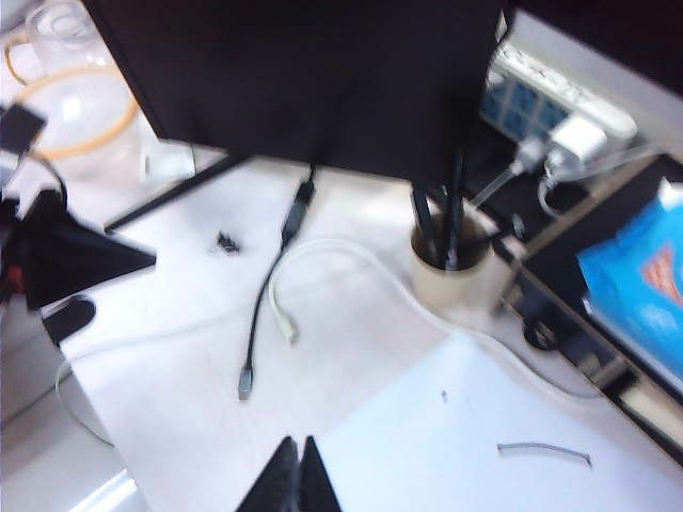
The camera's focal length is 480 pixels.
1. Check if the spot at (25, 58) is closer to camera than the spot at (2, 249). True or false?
false
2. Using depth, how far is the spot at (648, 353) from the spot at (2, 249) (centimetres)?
43.9
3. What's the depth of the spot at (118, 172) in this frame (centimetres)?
62.4
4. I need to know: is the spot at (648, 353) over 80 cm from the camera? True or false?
false
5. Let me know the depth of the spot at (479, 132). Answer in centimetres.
63.4
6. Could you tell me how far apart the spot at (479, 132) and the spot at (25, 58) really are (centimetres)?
70.0
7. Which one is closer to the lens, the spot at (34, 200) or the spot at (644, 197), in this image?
spot at (34, 200)
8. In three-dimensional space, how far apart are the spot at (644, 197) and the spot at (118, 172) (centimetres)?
58.8
